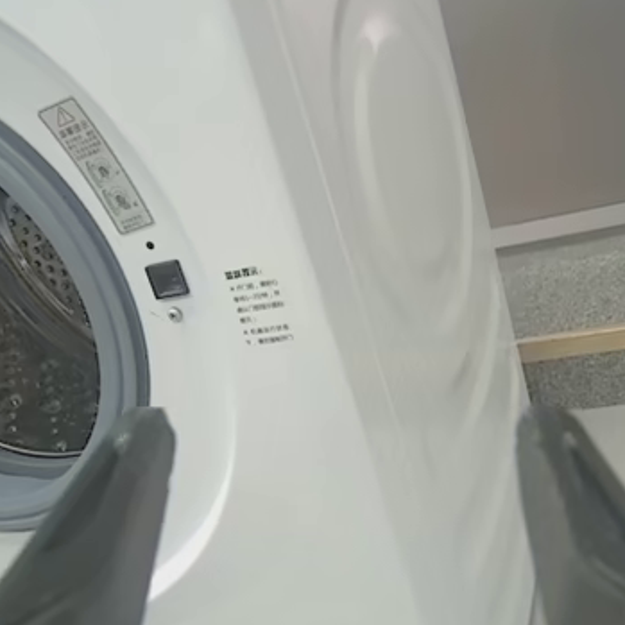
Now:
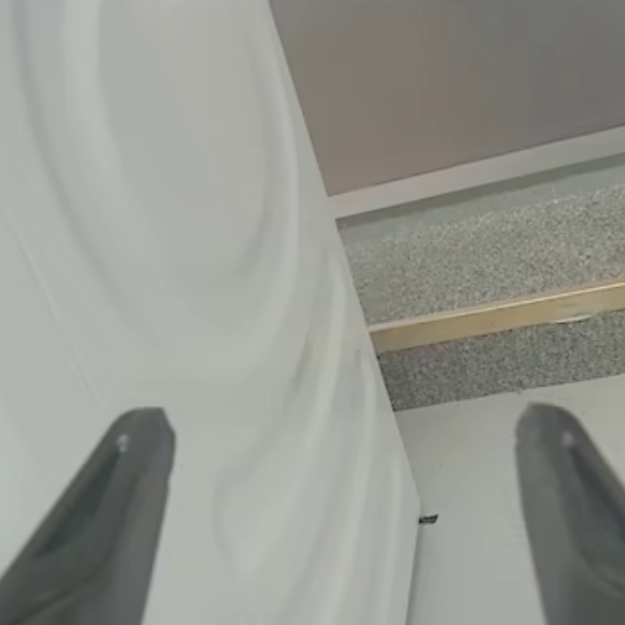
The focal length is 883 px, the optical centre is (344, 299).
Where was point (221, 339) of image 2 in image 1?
[427, 313]
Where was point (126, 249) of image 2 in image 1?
[381, 241]
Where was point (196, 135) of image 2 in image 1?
[415, 169]
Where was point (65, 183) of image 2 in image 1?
[355, 194]
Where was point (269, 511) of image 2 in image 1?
[453, 443]
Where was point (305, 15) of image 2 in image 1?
[460, 76]
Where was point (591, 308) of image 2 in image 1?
out of view
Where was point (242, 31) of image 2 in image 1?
[440, 95]
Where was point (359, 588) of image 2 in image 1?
[506, 528]
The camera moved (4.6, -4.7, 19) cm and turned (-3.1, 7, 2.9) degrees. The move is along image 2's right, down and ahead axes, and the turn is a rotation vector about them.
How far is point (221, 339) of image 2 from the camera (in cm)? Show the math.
In image 1: (427, 313)
Lens distortion: small
With the camera's turn undone = (427, 313) rotated by (3.1, -7, -2.9) degrees = (318, 264)
Shift in x = 318 - 221 = 97 px
Pixels from centre = 318 - 344 = -26 px
Depth = (focal length * move right - pixels from centre * move ahead) / shift = (883 * 4.6 - (-26) * 19) / 97 = (4061.8 - (-494)) / 97 = 4555.8 / 97 = 47.0 cm
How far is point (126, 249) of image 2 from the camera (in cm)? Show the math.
In image 1: (381, 241)
Lens distortion: small
With the camera's turn undone = (381, 241) rotated by (3.1, -7, -2.9) degrees = (269, 193)
Shift in x = 269 - 126 = 143 px
Pixels from centre = 269 - 344 = -75 px
Depth = (focal length * move right - pixels from centre * move ahead) / shift = (883 * 4.6 - (-75) * 19) / 143 = (4061.8 - (-1425)) / 143 = 5486.8 / 143 = 38.4 cm
